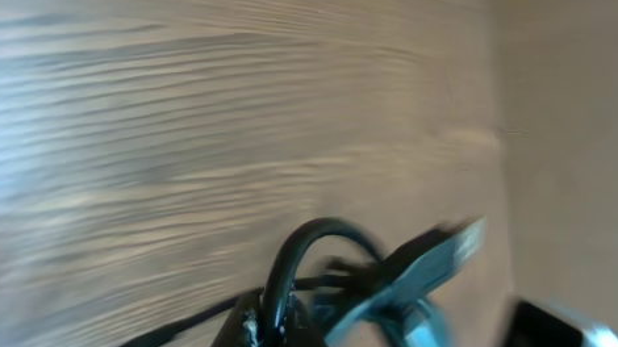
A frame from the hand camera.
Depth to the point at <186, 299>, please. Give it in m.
Close to 0.332 m.
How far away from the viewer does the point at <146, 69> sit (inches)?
12.4 in.
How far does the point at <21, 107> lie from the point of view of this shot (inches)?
About 9.9 in from the camera.
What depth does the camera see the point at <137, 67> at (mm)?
About 308 mm from the camera.
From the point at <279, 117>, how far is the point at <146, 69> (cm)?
The distance is about 14.0 cm.
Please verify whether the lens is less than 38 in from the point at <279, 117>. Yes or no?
yes
